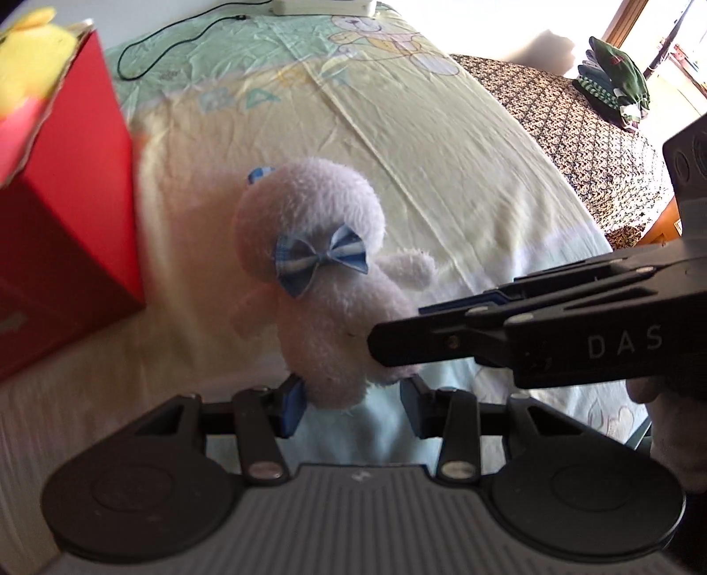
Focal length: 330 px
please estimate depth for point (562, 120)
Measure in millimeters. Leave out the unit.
595
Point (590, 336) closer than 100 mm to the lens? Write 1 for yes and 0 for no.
1
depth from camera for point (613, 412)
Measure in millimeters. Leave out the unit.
193
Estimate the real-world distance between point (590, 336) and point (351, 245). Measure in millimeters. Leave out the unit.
95
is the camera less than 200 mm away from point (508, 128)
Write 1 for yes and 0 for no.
0
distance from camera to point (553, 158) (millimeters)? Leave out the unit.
512
